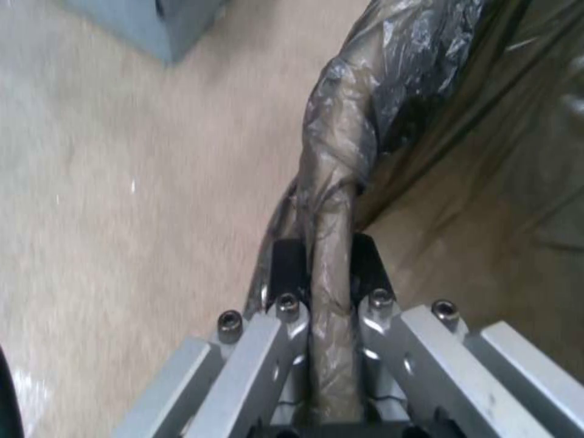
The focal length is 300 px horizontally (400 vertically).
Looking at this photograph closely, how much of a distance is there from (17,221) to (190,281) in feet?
0.70

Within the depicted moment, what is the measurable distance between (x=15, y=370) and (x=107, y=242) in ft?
0.42

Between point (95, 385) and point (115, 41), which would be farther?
point (115, 41)

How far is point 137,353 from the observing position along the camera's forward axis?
326 millimetres

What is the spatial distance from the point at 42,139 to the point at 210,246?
0.818 feet

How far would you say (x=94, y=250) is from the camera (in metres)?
0.35

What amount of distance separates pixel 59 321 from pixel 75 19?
35.1 cm

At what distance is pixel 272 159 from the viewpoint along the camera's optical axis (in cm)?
42.7

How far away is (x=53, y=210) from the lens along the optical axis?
0.36 meters

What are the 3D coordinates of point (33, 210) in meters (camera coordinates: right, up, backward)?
(-0.314, 0.010, -0.358)

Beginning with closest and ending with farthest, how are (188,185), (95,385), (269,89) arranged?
(95,385) → (188,185) → (269,89)

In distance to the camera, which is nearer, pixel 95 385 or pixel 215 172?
pixel 95 385

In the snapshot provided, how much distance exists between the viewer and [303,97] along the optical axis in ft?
1.55

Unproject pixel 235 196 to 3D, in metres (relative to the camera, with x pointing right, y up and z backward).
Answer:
(-0.075, 0.025, -0.401)

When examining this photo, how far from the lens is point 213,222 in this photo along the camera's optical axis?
385 millimetres

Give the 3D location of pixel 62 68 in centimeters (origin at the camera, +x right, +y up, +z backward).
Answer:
(-33.0, 16.6, -42.4)

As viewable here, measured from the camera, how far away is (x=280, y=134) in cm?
44.3

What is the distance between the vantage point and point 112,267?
0.35 meters

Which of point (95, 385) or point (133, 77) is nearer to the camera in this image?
point (95, 385)

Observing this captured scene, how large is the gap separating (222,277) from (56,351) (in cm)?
18.3

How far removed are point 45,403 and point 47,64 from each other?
0.35m

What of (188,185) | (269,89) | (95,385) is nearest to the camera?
(95,385)

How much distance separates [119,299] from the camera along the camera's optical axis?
34.0cm
